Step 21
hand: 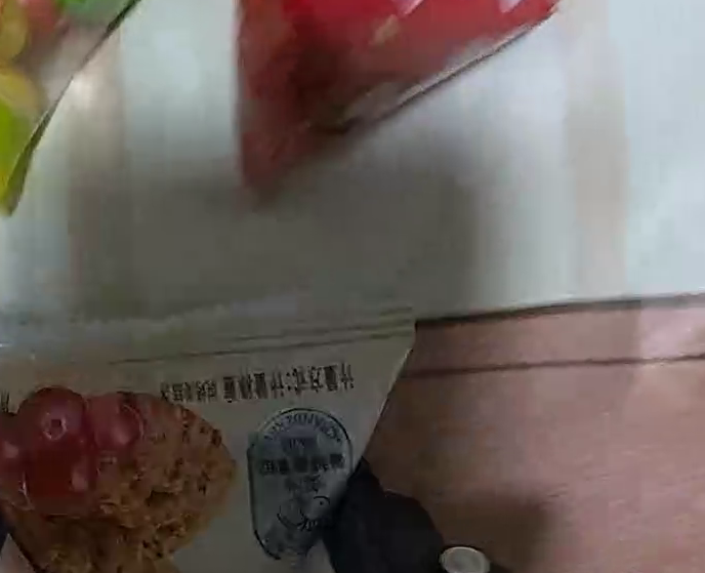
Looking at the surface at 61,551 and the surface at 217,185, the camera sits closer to the surface at 61,551.
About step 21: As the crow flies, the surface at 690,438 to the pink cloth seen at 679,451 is 0.003 meters.
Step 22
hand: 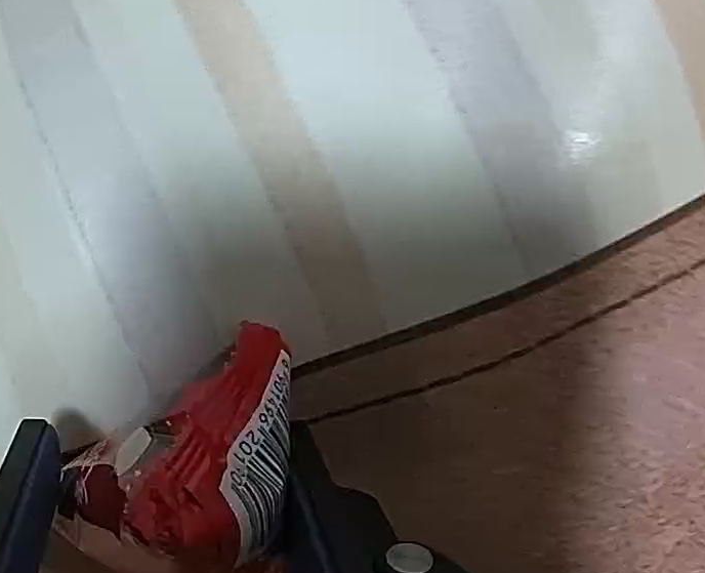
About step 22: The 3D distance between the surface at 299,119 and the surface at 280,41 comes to 0.015 meters.
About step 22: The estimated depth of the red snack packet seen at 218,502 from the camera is 0.088 meters.
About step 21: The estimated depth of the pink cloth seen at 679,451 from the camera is 0.115 meters.
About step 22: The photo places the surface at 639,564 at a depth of 0.107 meters.
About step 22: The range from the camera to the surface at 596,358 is 0.110 meters.
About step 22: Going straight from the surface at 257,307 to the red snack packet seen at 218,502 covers 0.038 meters.
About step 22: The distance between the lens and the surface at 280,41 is 0.108 meters.
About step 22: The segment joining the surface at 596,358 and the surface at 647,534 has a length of 0.037 meters.
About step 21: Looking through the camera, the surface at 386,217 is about 0.110 meters away.
